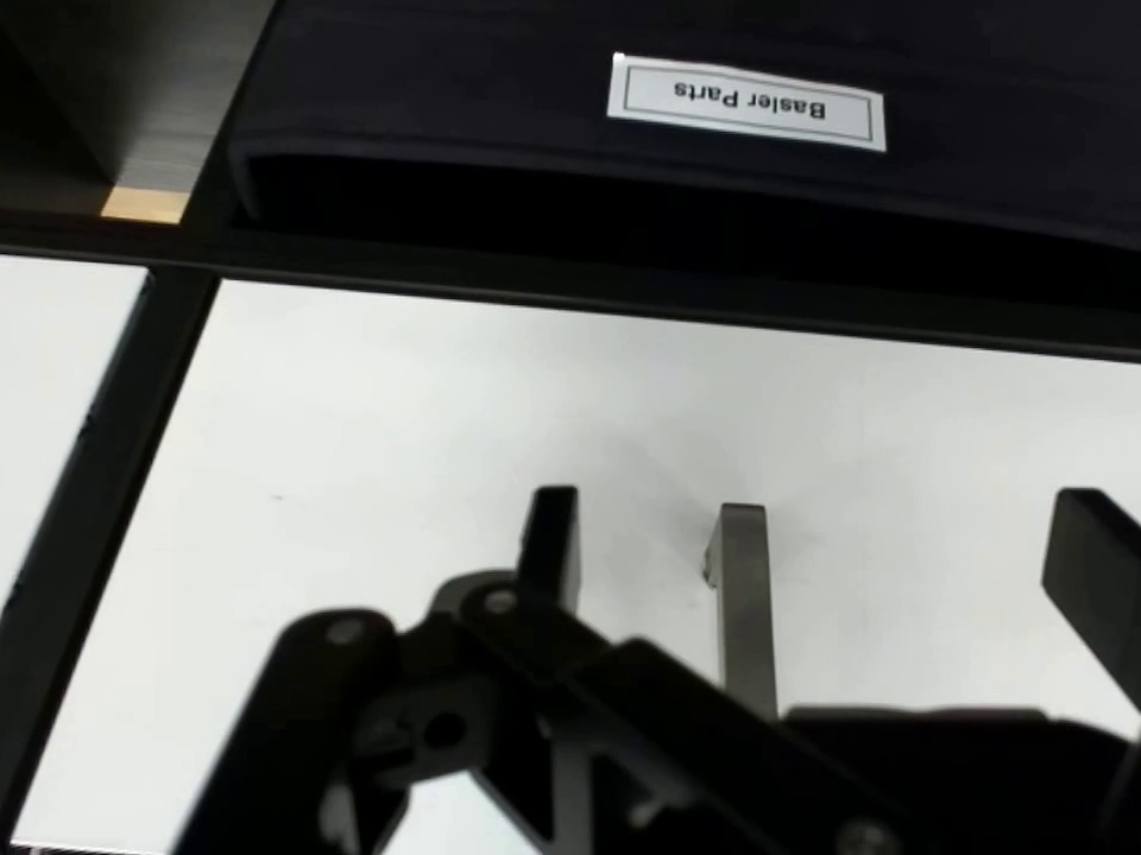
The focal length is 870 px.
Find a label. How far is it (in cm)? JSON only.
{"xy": [745, 102], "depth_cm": 28.2}
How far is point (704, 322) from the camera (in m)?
0.282
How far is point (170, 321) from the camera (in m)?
0.272
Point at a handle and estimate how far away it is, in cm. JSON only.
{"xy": [745, 605], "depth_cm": 20.7}
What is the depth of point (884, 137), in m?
0.282
